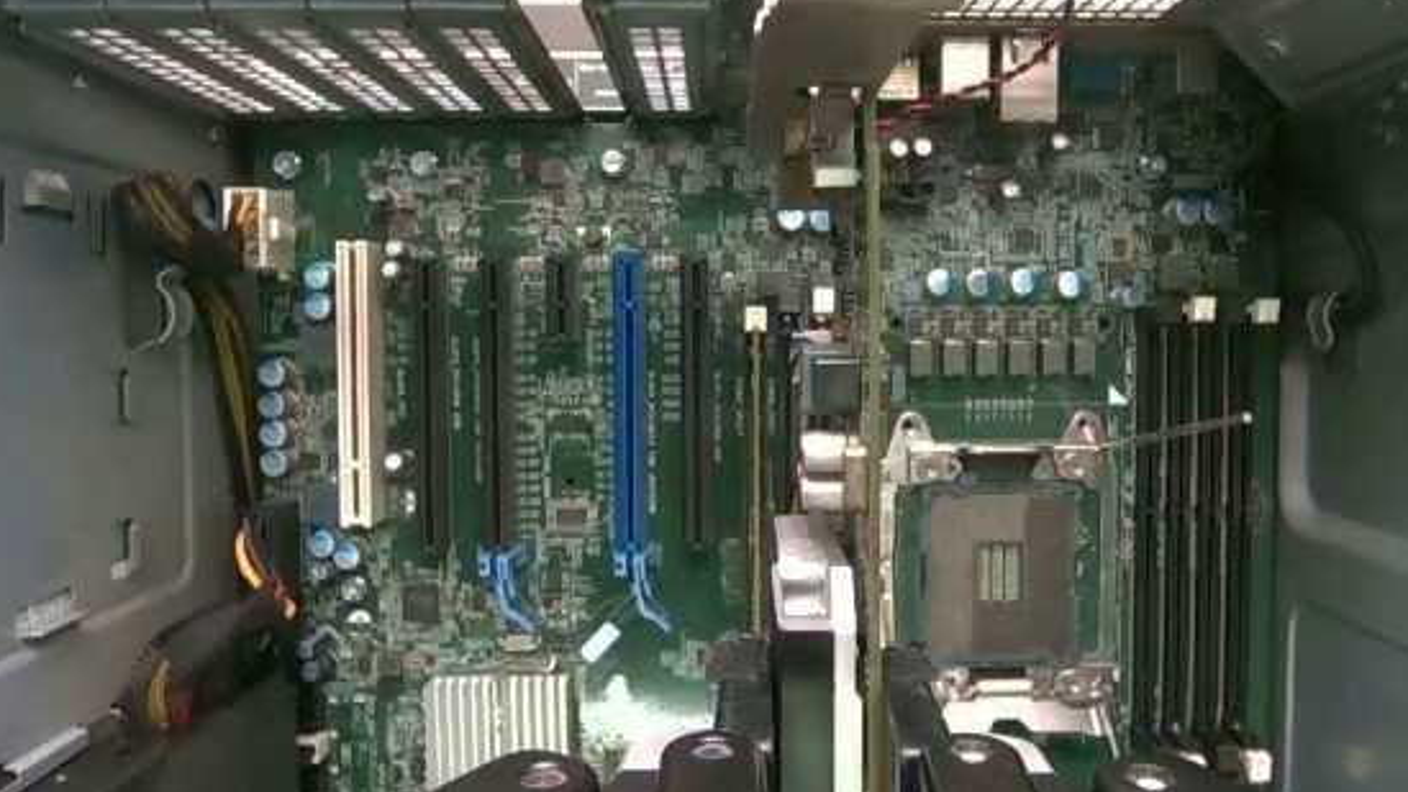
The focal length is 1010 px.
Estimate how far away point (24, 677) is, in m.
0.22
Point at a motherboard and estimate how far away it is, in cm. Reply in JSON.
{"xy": [557, 367], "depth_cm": 31.4}
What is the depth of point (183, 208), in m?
0.24
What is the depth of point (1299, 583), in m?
0.32
